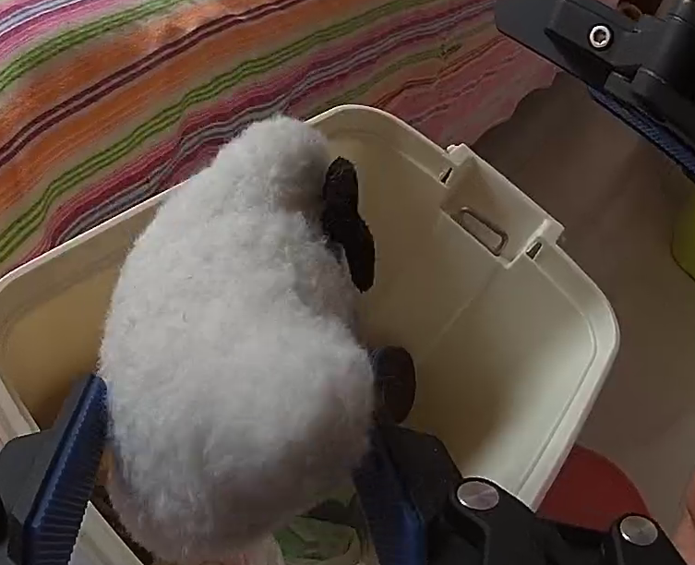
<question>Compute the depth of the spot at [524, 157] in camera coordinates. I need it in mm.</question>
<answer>Around 1279 millimetres.</answer>
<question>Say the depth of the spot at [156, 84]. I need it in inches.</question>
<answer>Around 10.4 inches.</answer>
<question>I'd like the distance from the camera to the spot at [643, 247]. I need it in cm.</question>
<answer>Around 133.3 centimetres.</answer>
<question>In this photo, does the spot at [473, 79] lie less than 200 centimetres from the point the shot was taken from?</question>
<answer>Yes.</answer>
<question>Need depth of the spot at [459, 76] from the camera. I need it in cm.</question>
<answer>Around 64.4 centimetres.</answer>
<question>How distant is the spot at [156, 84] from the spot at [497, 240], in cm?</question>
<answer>Around 18.6 centimetres.</answer>
